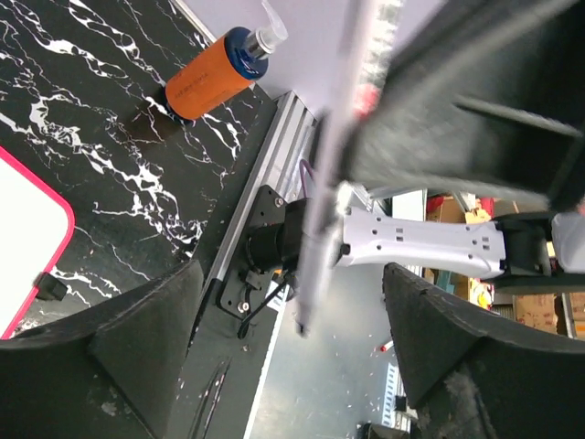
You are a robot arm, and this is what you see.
[request] Along the approach axis only, how far from the fingertips to the whiteboard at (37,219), in metres? Return JSON.
[reply] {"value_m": 0.096}
[request] Does reaching the whiteboard mean moving the hand left or right? Return JSON.
[reply] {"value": "left"}
